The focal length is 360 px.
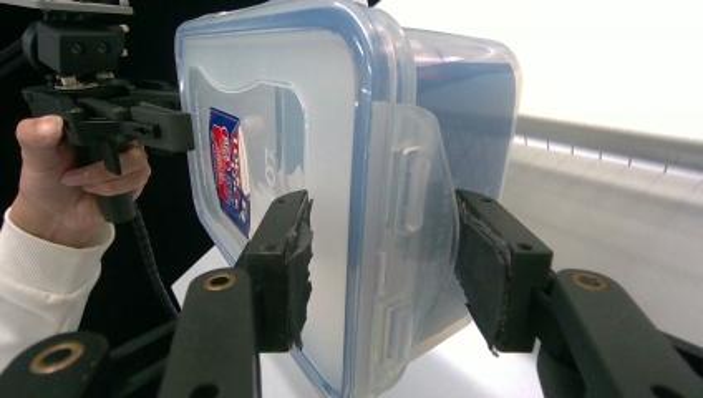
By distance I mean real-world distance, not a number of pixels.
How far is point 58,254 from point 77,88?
157mm

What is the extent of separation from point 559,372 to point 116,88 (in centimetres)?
29.8

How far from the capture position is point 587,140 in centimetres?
37.1

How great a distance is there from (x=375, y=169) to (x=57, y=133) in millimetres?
253

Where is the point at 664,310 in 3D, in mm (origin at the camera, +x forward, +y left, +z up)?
(251, -219, -79)

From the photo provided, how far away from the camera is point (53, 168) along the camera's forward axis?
265mm

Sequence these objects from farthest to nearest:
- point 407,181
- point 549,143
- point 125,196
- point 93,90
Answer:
1. point 549,143
2. point 125,196
3. point 93,90
4. point 407,181

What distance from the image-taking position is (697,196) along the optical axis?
28.9 centimetres

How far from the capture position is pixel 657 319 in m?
0.249

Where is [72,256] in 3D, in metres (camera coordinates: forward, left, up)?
(0.312, 0.244, -0.050)

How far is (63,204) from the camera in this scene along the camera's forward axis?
0.959 feet

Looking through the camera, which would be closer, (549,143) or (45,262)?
(45,262)

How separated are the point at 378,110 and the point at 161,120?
0.592 ft

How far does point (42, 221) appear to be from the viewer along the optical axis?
0.296m

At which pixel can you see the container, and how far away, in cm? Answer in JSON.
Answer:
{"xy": [274, 92], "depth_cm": 12.7}

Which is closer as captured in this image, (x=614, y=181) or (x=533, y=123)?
(x=614, y=181)

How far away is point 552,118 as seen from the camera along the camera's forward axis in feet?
1.308

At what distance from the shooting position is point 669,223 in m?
0.285
